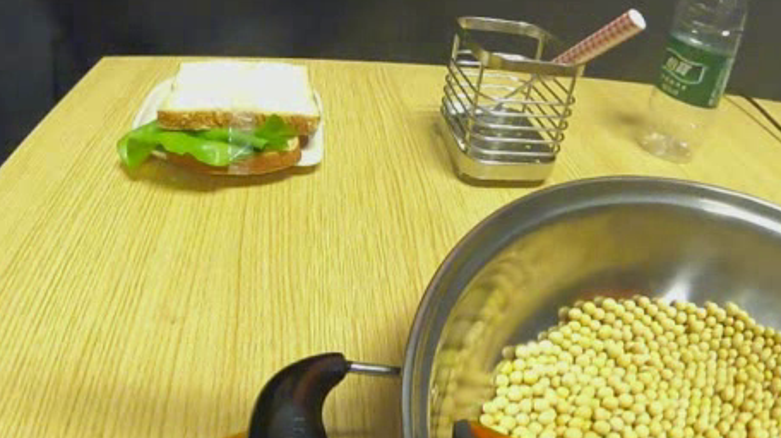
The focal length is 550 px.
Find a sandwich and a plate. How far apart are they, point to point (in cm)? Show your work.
Sandwich: pixel (237, 108), depth ≈ 34.0 cm
Plate: pixel (314, 159), depth ≈ 37.0 cm
Offset across the image ≈ 6.0 cm
Depth offset = 37.0 - 34.0 = 3.0 cm
Total distance = sqrt(offset across the image^2 + depth offset^2) = sqrt(6.0^2 + 3.0^2) = 6.7 cm
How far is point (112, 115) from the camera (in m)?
0.425
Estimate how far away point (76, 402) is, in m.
0.192
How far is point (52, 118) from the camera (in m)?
0.411
